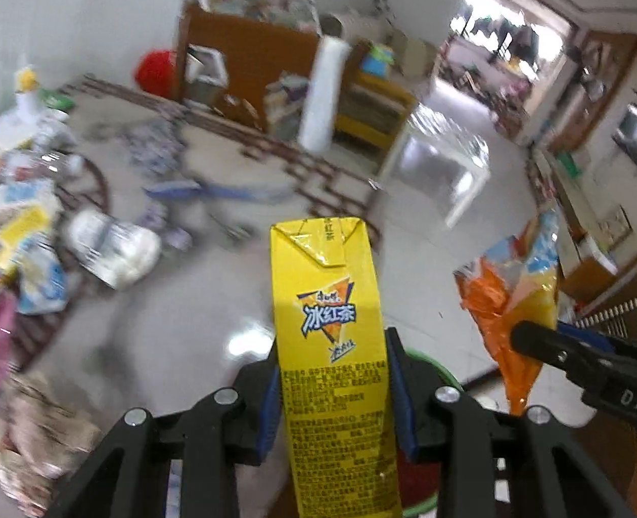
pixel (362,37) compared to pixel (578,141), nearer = pixel (362,37)
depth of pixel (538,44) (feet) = 10.2
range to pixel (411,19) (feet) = 8.2
